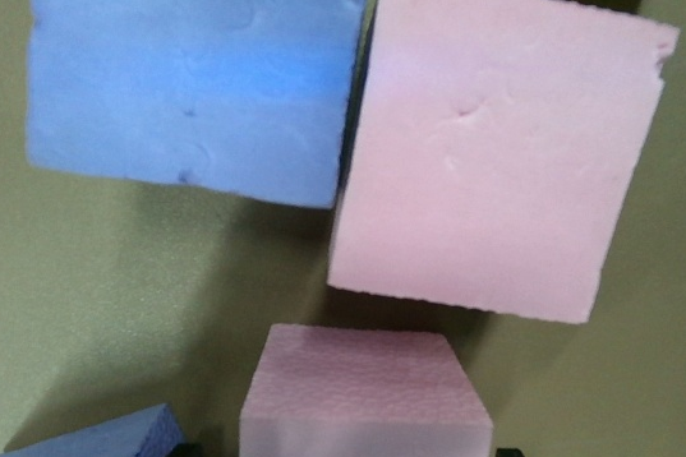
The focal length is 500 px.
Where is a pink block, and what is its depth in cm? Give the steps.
Position in the image: (511, 98)
Edges: (359, 124), (630, 175)
Span in the image = √((630 − 359)² + (175 − 124)²) = 276 px
Actual span ≈ 5.7 cm
Distance from the camera = focal length × actual span ÷ span in the image = 500 × 5.7 ÷ 276 = 10.3 cm
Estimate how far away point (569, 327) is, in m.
0.178
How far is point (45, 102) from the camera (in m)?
0.092
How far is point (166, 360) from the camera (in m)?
0.168
